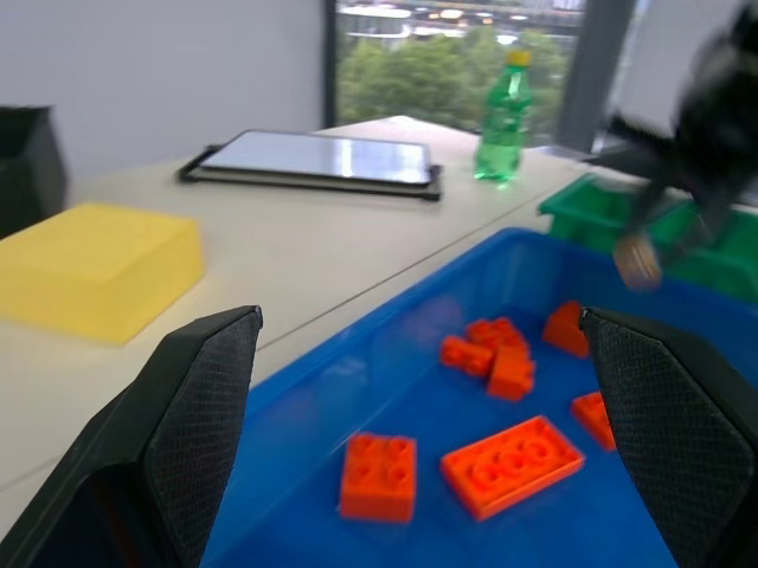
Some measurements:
Query: The orange brick at <377, 491> less wide than 1.8 cm? Format: JSON
Result: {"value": false}
Query: How far from the camera would you say the orange brick at <377, 491> is (centimeters)? Format: JSON
Result: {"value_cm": 19.6}
